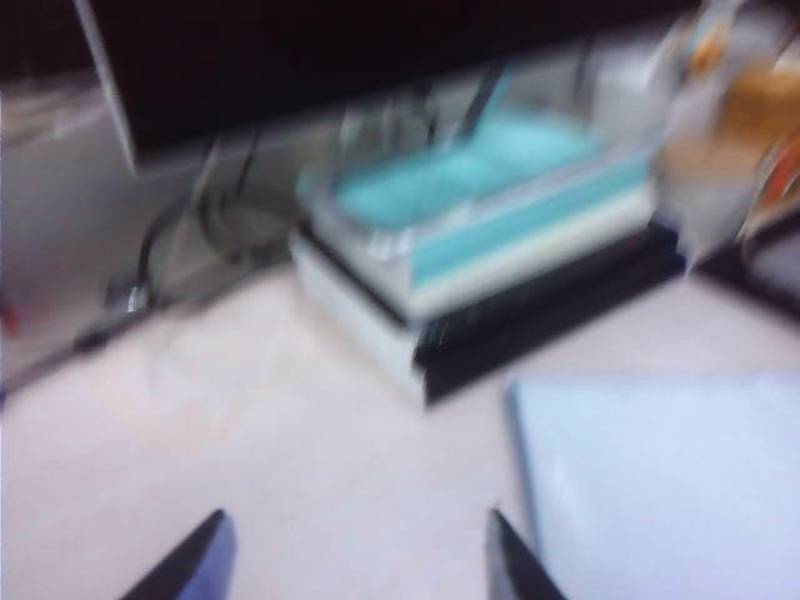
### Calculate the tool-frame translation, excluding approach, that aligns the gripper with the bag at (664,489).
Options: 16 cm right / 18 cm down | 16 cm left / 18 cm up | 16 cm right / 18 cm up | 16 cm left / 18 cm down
16 cm right / 18 cm down

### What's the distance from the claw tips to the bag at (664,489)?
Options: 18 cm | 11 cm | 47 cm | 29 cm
29 cm

